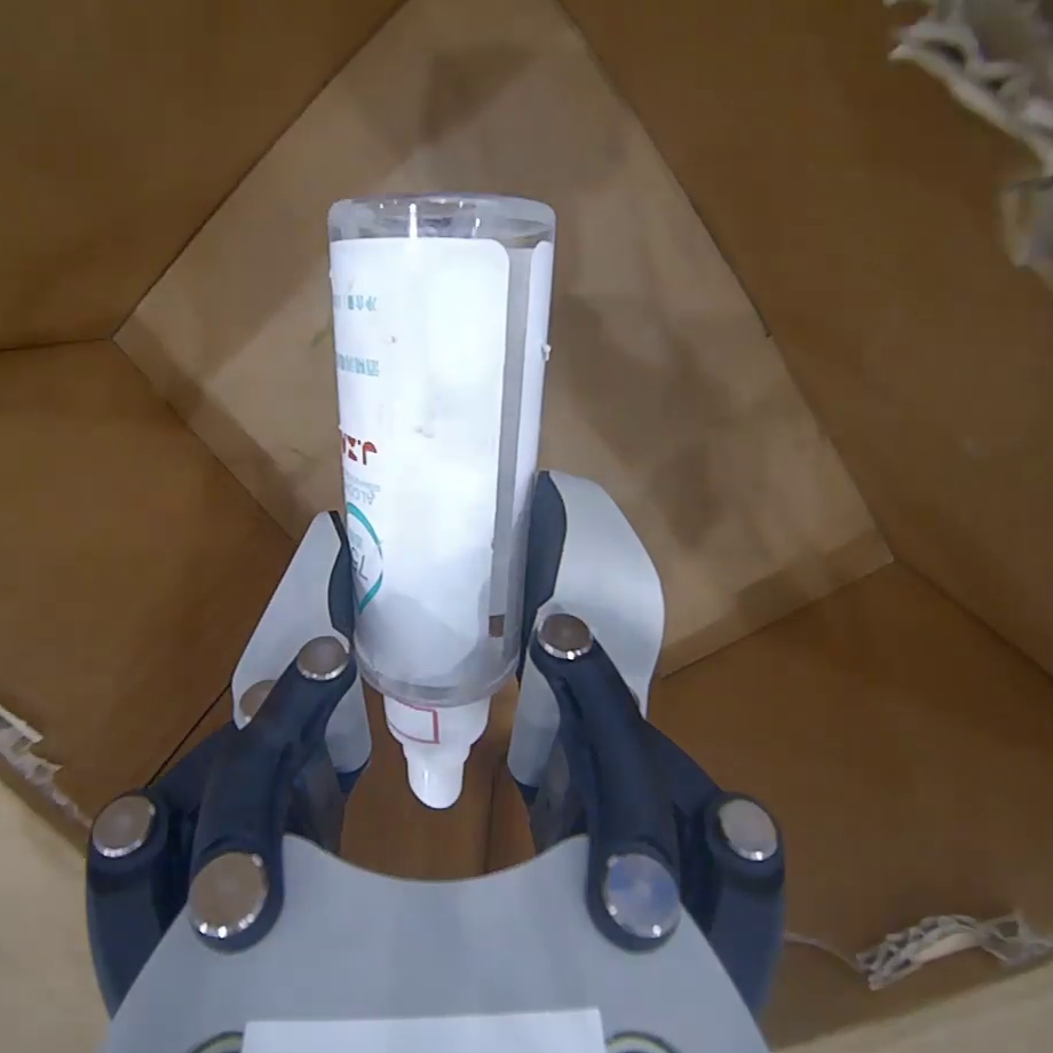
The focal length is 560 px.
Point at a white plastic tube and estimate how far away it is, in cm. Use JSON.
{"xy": [438, 284], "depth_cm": 8.5}
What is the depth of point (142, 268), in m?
0.222
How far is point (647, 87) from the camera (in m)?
0.166
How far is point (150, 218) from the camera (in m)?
0.196
